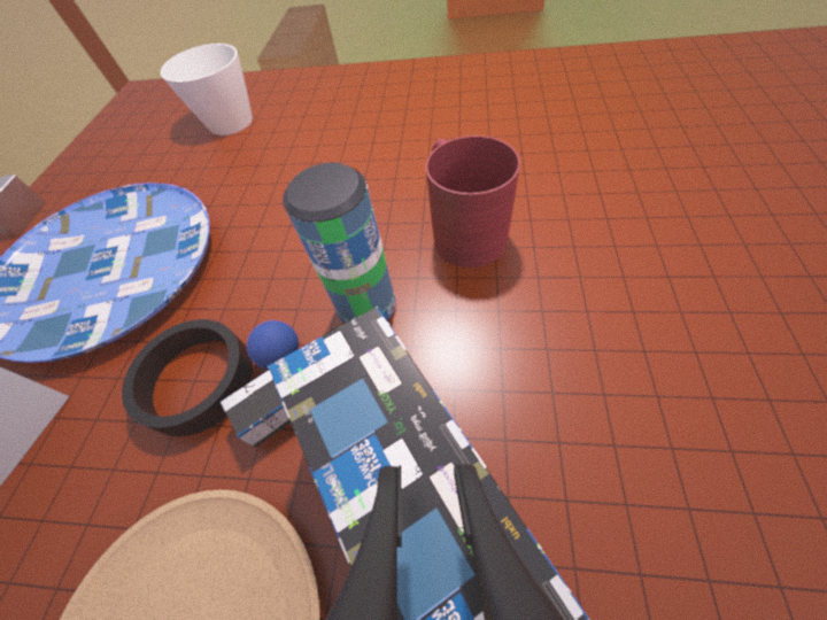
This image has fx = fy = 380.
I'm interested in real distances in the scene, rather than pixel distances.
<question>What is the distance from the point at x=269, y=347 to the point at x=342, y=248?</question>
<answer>4 in</answer>
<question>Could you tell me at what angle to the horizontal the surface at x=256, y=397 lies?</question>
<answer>0°</answer>
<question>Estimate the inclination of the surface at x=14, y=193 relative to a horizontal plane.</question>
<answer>90°</answer>
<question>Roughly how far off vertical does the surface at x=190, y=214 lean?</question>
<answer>73°</answer>
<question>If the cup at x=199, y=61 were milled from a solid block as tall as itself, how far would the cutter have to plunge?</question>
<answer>3 in</answer>
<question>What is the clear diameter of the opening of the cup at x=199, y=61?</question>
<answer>4 in</answer>
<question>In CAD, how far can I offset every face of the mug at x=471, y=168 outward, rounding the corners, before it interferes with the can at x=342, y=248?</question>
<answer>2 in</answer>
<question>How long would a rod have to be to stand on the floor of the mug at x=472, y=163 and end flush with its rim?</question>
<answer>3 in</answer>
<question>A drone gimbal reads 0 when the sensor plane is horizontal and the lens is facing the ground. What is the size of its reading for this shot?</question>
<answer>34°</answer>
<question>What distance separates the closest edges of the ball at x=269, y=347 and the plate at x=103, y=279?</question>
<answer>4 in</answer>
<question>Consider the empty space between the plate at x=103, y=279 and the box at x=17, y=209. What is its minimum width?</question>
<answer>2 in</answer>
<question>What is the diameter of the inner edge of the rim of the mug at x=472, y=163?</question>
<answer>3 in</answer>
